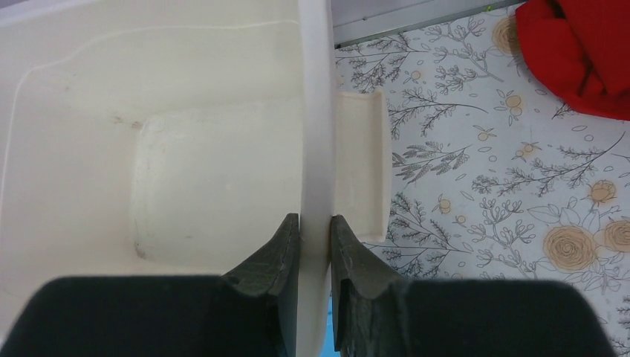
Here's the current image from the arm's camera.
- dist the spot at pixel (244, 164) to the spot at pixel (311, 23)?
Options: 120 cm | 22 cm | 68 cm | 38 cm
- 22 cm
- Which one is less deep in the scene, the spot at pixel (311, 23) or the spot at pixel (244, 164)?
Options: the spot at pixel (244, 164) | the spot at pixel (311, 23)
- the spot at pixel (311, 23)
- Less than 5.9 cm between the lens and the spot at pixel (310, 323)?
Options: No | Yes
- No
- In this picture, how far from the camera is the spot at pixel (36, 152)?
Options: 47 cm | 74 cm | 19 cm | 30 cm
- 30 cm
